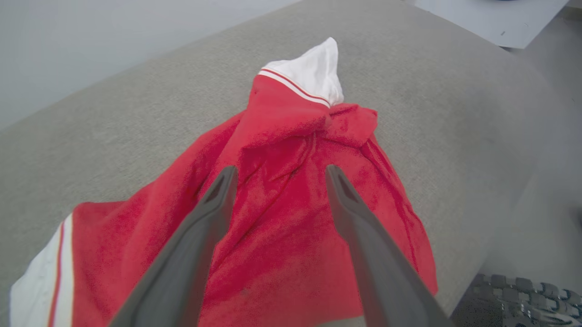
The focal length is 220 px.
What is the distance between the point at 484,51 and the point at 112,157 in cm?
57.8

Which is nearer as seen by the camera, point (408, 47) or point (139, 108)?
point (139, 108)

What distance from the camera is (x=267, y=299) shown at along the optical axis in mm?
169

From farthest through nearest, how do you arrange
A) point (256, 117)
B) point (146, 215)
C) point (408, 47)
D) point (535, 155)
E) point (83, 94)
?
point (408, 47)
point (83, 94)
point (535, 155)
point (256, 117)
point (146, 215)

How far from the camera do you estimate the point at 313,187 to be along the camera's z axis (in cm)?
20.4

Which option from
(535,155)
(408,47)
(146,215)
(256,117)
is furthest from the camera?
(408,47)

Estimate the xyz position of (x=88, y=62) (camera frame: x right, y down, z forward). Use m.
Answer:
(-0.411, -0.192, 0.430)

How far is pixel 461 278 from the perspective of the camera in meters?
0.19

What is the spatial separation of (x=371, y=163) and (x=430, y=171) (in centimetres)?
7.3

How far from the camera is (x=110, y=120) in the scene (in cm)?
26.7

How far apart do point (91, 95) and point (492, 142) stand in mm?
545

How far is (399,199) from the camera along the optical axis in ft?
0.69

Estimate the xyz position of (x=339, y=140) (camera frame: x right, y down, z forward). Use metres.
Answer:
(0.053, -0.018, 0.238)

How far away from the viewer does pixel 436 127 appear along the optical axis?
0.900 ft

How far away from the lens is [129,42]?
0.45 metres

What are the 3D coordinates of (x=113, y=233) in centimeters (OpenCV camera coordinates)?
(-13.2, 5.8, 16.0)

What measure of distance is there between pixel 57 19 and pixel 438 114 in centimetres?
63.6

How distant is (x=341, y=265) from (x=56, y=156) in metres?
0.32

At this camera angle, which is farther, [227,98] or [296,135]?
[227,98]

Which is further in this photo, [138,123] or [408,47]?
[408,47]

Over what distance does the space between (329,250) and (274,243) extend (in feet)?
0.15

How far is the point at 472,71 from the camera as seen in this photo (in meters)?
0.34

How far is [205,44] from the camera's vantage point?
14.72 inches
